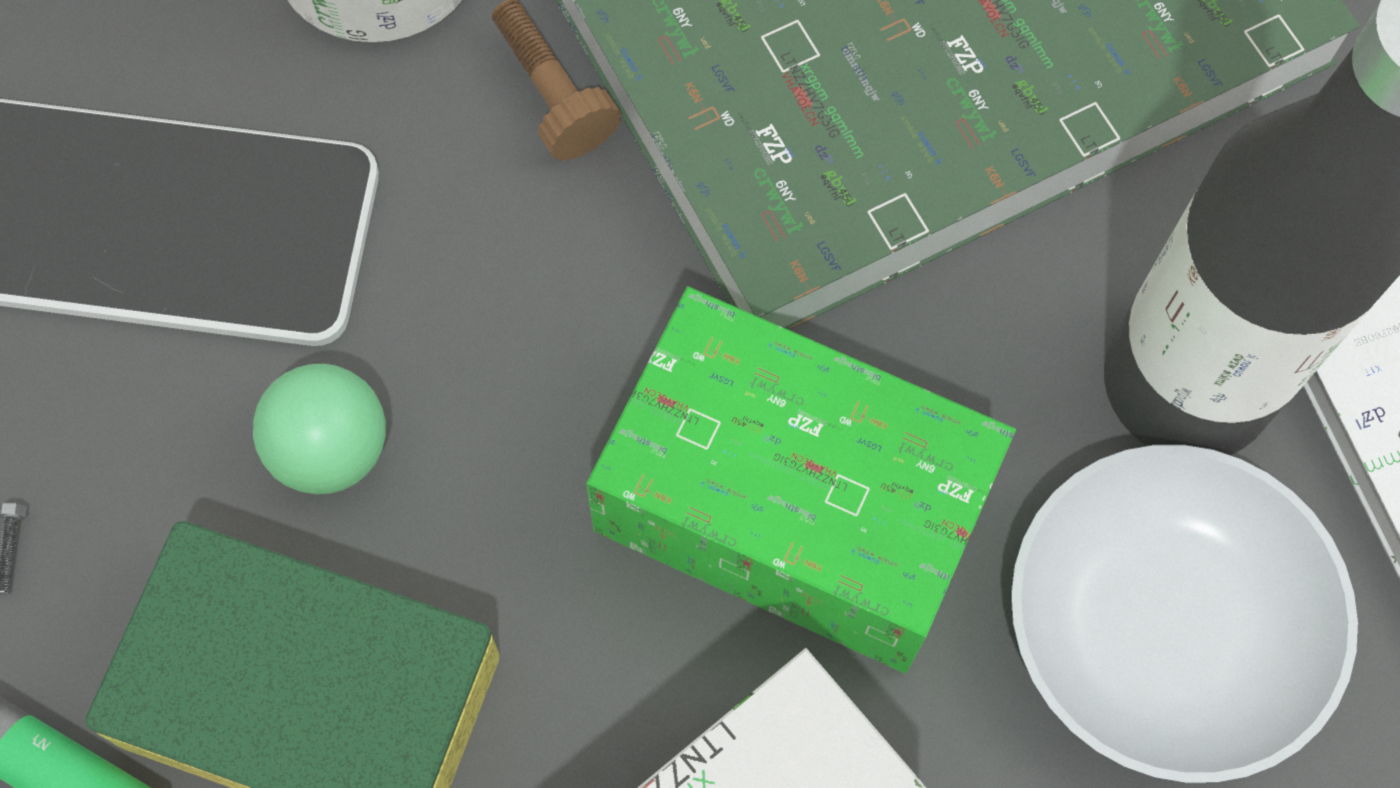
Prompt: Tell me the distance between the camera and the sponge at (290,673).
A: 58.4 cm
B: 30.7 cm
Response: A: 58.4 cm

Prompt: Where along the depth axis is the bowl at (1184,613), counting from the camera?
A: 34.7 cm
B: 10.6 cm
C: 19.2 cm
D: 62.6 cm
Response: D: 62.6 cm

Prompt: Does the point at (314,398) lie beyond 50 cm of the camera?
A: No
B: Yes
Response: B: Yes

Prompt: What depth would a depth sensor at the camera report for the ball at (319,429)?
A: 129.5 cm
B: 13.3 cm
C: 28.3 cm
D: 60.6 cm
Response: D: 60.6 cm

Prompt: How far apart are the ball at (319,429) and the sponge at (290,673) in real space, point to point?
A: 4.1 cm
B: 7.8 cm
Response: B: 7.8 cm

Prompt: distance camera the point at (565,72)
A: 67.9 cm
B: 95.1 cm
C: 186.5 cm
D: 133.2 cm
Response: A: 67.9 cm

